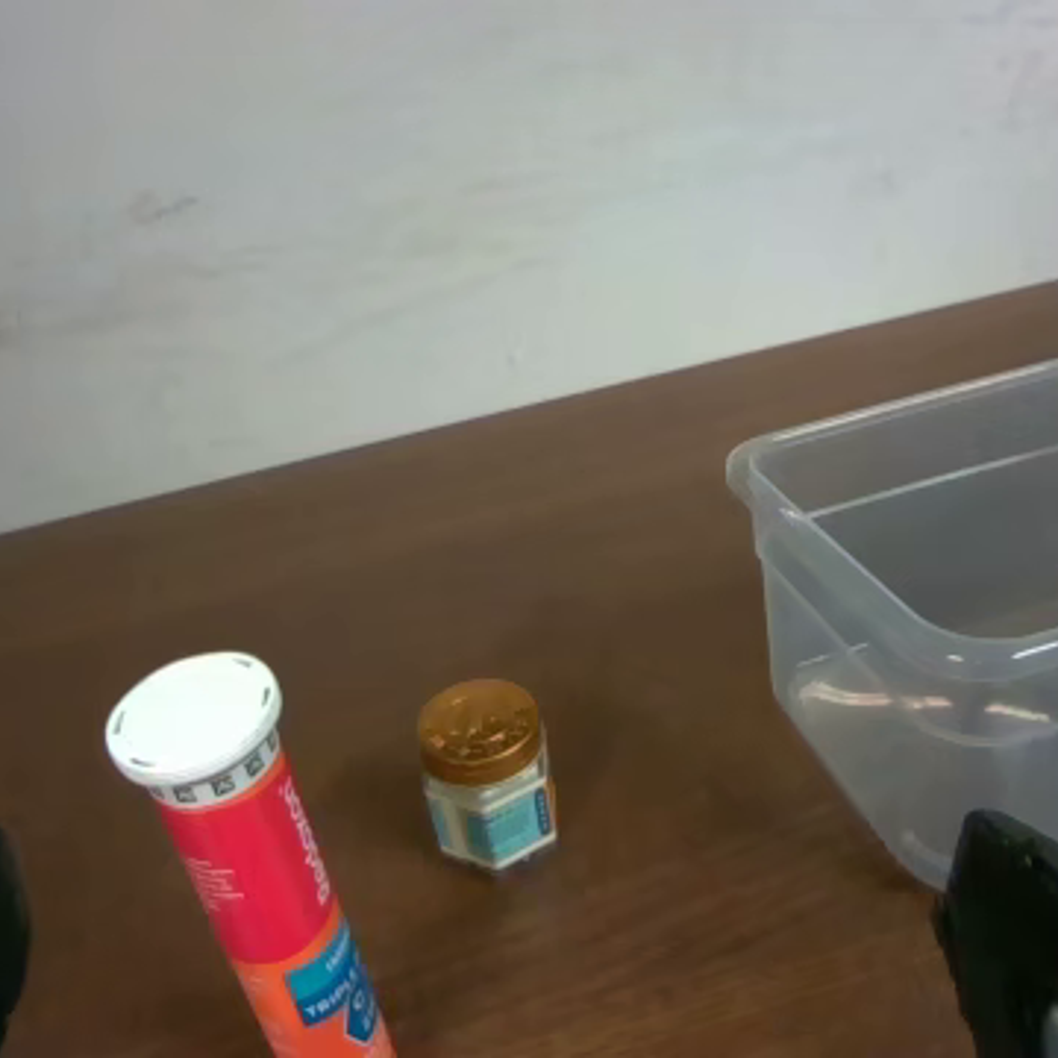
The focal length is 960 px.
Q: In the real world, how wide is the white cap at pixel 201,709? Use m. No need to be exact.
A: 0.03 meters
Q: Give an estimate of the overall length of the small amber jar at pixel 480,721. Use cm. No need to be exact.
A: I'd put the small amber jar at pixel 480,721 at 6 centimeters.
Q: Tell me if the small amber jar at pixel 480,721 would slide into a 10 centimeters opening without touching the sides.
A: Yes
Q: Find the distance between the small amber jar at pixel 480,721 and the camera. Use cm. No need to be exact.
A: Around 29 centimeters.
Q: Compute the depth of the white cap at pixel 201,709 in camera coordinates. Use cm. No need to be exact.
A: Maybe 18 centimeters.
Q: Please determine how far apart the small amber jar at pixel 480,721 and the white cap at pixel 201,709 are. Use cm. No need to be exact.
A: It's about 13 centimeters.
